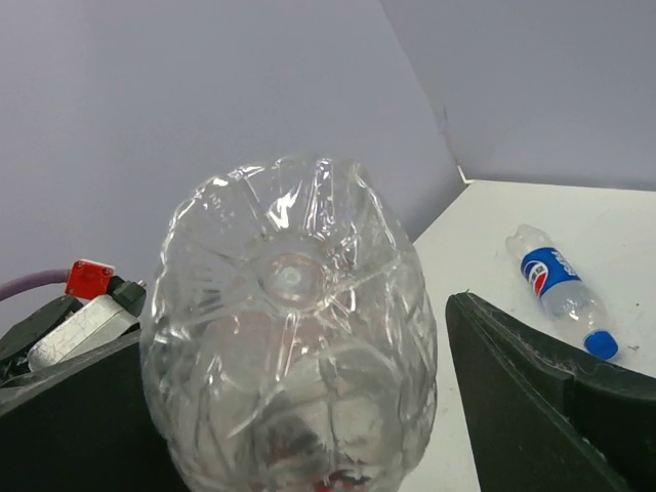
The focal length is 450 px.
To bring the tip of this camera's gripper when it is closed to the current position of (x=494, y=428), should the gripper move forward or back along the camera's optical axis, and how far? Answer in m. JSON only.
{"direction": "back", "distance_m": 0.046}

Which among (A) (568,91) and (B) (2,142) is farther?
(A) (568,91)

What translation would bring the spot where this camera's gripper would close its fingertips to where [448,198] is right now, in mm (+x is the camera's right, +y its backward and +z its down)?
(261, -815, -122)

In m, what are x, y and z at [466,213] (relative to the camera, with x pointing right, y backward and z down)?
(0.274, -0.862, -0.063)

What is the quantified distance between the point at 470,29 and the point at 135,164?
559 mm

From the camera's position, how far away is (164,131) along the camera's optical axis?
655 mm

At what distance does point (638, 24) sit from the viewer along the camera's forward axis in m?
0.518

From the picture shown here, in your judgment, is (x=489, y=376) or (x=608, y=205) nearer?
(x=489, y=376)

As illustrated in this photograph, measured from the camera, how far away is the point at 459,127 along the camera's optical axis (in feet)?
2.872

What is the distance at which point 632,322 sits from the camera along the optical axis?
50.0 cm

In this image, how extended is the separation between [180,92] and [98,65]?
0.352 ft

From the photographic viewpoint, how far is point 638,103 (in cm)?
58.1

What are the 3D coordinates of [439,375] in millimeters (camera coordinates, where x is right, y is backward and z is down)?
(151, -593, 175)

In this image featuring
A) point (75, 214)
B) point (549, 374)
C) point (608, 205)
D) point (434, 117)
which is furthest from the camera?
point (434, 117)

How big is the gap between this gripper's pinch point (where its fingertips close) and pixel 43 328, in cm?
20.4

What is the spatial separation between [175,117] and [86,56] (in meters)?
0.130

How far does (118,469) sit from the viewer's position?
7.6 cm

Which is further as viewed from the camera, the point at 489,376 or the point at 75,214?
the point at 75,214

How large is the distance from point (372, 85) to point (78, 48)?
1.540 ft

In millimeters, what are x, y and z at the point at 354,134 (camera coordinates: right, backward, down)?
(49, -817, -204)

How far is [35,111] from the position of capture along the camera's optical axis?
0.575 meters

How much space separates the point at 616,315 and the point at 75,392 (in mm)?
598

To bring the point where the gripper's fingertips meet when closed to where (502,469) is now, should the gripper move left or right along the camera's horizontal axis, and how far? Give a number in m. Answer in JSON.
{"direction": "right", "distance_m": 0.035}

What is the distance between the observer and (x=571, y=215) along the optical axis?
27.37 inches

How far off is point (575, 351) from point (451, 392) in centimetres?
51.1

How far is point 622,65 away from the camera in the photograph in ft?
1.846

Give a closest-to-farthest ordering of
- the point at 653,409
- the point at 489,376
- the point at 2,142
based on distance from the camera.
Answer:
the point at 653,409
the point at 489,376
the point at 2,142
